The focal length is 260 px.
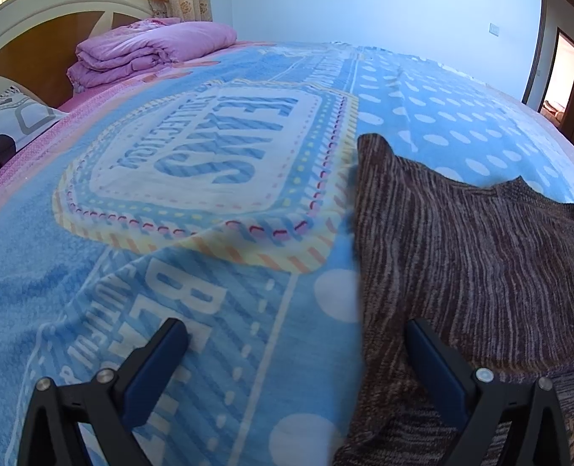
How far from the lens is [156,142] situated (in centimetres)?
23.3

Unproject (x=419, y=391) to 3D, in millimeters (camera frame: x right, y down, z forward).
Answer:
(53, 63, 79)

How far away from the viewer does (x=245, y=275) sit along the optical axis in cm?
12.5

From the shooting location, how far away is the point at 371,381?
0.085m

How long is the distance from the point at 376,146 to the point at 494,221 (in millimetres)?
112

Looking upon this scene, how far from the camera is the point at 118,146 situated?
23.7cm

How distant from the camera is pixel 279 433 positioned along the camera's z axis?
2.99 inches

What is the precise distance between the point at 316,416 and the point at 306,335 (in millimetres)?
36

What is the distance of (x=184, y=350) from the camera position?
9.6cm

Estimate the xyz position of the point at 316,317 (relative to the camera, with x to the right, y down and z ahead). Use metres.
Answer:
(0.013, 0.038, 0.110)

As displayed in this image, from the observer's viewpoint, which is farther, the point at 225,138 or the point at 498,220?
the point at 225,138

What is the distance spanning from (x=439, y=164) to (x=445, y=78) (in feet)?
2.049

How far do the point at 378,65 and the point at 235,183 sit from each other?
559 mm

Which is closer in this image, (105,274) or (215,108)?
(105,274)

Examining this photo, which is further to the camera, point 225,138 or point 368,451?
point 225,138

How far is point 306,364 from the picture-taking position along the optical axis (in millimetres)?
96

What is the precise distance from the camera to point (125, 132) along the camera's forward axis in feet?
0.857
